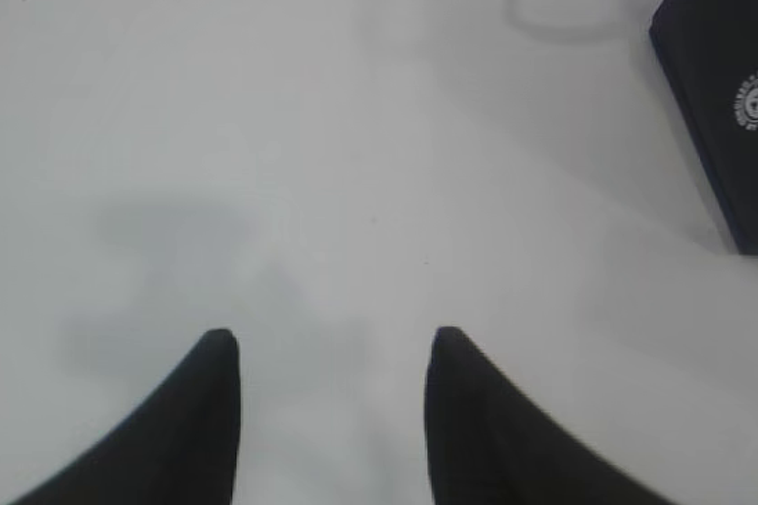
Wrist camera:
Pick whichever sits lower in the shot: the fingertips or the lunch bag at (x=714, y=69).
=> the fingertips
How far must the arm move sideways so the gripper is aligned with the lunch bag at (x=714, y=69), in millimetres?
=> 248 mm right
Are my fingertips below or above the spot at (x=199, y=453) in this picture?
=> above
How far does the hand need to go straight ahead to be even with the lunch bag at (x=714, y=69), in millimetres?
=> 339 mm
